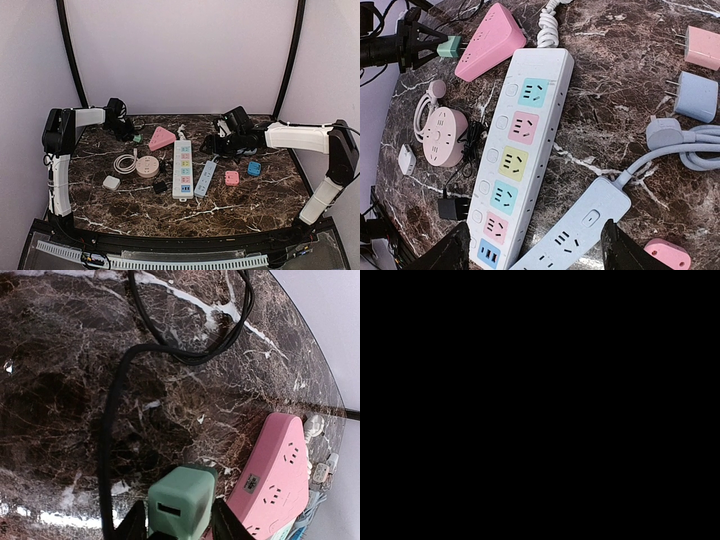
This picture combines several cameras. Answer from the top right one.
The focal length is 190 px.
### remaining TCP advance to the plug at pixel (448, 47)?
Looks like 0.30 metres.

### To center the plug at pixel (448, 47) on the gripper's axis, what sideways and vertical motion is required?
Go 0.17 metres to the left and 0.10 metres up.

